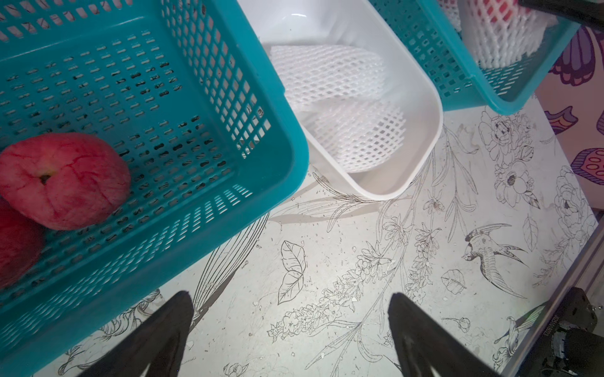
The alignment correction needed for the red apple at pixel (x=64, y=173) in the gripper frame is 15.4 centimeters to the left and 3.0 centimeters up.
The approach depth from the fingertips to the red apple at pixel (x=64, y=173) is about 6.8 centimeters.
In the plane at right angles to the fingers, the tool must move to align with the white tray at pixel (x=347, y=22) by 6.9 centimeters to the right and 13.8 centimeters up.
